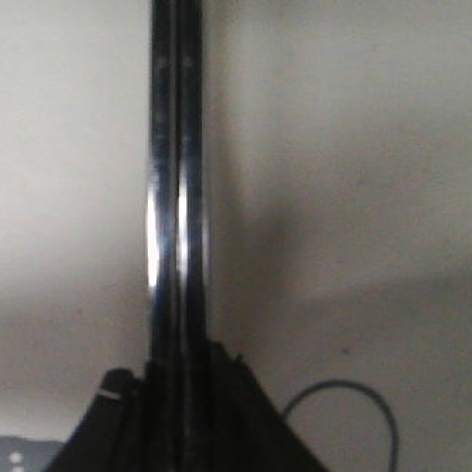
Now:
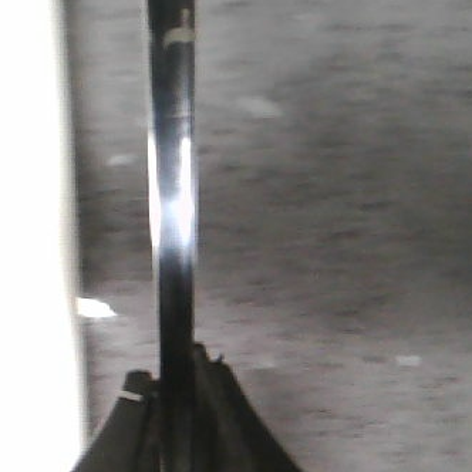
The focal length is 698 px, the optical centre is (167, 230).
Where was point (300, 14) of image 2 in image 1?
out of view
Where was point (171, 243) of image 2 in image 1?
moved
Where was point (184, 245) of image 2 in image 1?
moved
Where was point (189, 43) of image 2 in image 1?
moved
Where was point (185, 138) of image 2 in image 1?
moved
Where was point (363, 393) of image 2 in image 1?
out of view
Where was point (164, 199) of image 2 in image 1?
moved
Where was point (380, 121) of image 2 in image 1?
out of view
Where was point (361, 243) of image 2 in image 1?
out of view
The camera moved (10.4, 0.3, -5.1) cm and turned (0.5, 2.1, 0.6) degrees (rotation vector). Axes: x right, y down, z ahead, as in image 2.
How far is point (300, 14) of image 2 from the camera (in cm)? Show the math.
Same point in image 1: out of view, so can't triangulate
Depth ≈ 17.6 cm
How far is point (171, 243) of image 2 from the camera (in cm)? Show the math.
Same point in image 1: it moved, so can't triangulate
Depth ≈ 11.3 cm
